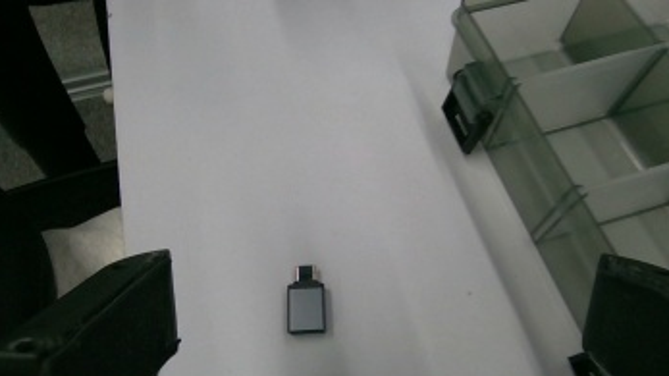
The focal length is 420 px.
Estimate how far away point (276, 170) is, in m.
0.192
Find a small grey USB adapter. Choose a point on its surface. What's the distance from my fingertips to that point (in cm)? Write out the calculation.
Where the fingertips would meet: pixel (369, 255), depth ≈ 11.2 cm
Small grey USB adapter: pixel (305, 309), depth ≈ 15.9 cm
Ahead = object depth - fingertip depth = 15.9 - 11.2 = 4.7 cm
Right of the fingertips ≈ -2.1 cm
Down from the fingertips ≈ 2.3 cm
Distance = sqrt(ahead^2 + right^2 + down^2) = sqrt(4.7^2 + (-2.1)^2 + 2.3^2) = 5.6 cm
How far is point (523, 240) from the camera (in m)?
0.173
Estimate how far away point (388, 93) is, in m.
0.208
